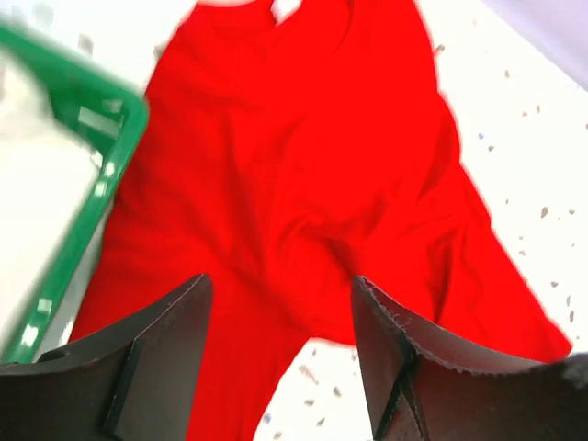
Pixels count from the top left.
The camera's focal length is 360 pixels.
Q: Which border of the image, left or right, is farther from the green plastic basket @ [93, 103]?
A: Right.
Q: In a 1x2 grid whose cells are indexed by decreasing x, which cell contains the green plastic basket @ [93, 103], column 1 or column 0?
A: Column 1.
